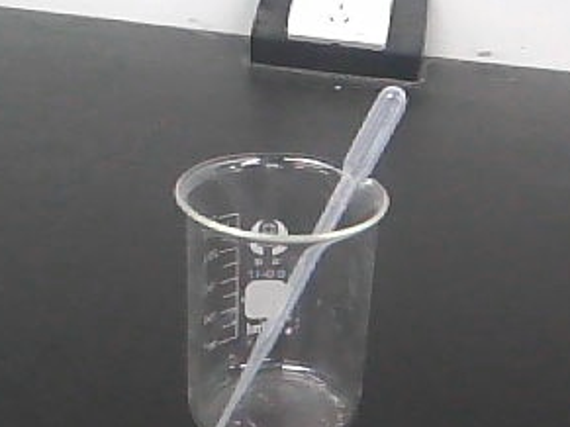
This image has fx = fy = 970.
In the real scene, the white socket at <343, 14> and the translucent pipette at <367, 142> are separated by 49.0 cm, point to point.
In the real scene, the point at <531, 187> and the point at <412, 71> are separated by 23.1 cm, point to point.
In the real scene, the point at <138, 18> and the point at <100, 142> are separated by 31.2 cm, point to point.
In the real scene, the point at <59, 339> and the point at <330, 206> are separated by 14.2 cm, point to point.
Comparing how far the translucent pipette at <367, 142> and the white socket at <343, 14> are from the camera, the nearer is the translucent pipette.
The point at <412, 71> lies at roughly 82.5 cm from the camera.
